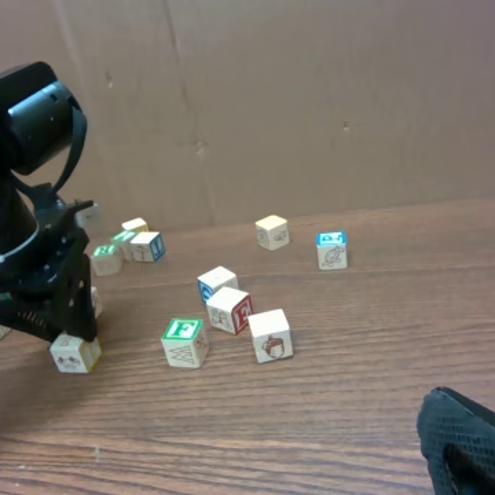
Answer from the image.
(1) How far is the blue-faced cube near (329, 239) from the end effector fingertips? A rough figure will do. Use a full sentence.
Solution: Distance from the claw tips to the blue-faced cube near (329, 239) is estimated at 16 in.
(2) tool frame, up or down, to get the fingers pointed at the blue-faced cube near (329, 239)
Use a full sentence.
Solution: In gripper coordinates, the vertical direction toward the blue-faced cube near (329, 239) is down.
